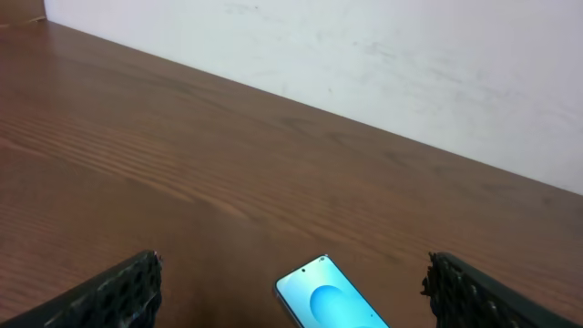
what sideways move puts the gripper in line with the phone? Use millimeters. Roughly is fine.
right 27
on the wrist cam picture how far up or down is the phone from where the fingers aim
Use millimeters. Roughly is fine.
down 149
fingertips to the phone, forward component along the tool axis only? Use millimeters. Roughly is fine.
106
